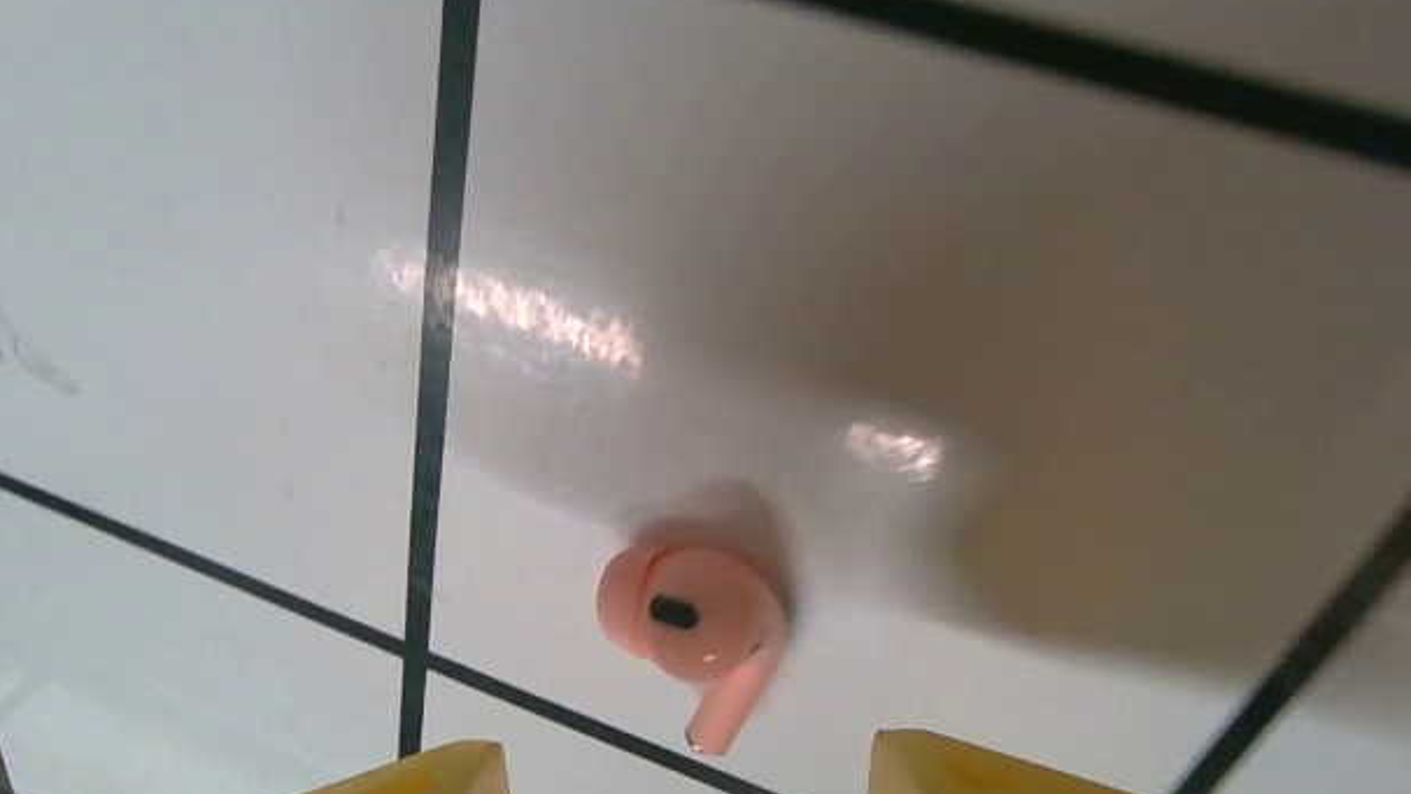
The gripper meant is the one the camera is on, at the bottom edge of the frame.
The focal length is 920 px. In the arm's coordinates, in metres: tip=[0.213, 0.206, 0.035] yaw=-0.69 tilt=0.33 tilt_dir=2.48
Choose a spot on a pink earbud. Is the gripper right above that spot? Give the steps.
Pink earbud: pixel (695, 611)
Going straight down, the gripper lands at: (725, 688)
Error right in the image ≈ -0.004 m
Error up in the image ≈ 0.011 m
Image right, in the arm's axes = (cos(yaw), sin(yaw)) = (cos(-0.69), sin(-0.69)) = (0.771, -0.637)
Image up, in the arm's axes = (-sin(yaw), cos(yaw)) = (0.637, 0.771)
Move = error right × image right + error up × image up = -0.004 × (0.771, -0.637) + 0.011 × (0.637, 0.771) = (0.004, 0.011) m
New position = tip + move = (0.213, 0.206) + (0.004, 0.011) = (0.217, 0.217) m
Length of the move = √(0.004² + 0.011²) = 0.012 m
Lined up (within 0.02 m)? 0.012 < 0.02, so yes
